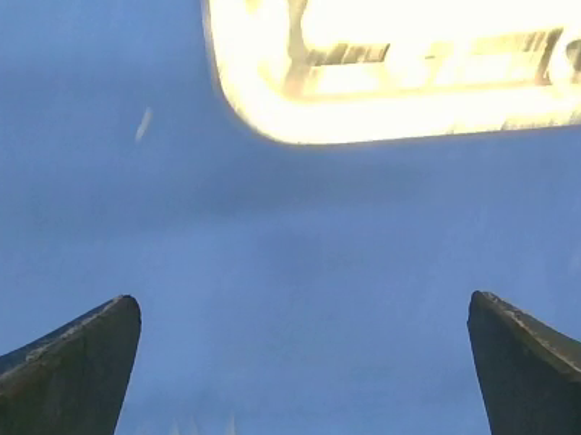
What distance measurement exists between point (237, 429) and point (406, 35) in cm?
18.9

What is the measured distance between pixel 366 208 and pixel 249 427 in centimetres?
11.5

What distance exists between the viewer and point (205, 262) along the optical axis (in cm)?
23.9

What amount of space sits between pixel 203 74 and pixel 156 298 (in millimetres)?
95

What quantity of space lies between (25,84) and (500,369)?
0.644 feet

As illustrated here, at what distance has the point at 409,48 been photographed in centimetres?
21.9

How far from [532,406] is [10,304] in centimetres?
21.6

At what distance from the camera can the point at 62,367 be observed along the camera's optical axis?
0.356ft

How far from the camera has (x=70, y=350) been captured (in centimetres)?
11.2

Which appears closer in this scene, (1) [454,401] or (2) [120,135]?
(2) [120,135]

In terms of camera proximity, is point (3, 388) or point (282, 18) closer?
point (3, 388)

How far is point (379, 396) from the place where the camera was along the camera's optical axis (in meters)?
0.258

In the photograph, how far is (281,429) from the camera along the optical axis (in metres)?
0.263

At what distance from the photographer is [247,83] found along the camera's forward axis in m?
0.220

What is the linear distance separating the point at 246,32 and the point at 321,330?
0.128 metres

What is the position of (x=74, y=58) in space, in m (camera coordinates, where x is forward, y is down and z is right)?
(0.218, -0.060, -0.081)

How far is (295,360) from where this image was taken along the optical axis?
252 mm

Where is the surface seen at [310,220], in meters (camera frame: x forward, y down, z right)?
(0.235, 0.001, 0.008)

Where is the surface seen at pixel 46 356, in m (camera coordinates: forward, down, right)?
(0.105, 0.025, -0.044)

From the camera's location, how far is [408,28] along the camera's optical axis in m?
0.217

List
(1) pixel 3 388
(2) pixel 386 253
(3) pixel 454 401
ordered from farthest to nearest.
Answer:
1. (3) pixel 454 401
2. (2) pixel 386 253
3. (1) pixel 3 388

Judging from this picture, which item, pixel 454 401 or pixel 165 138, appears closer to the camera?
pixel 165 138

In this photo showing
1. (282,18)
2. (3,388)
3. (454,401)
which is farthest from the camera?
(454,401)
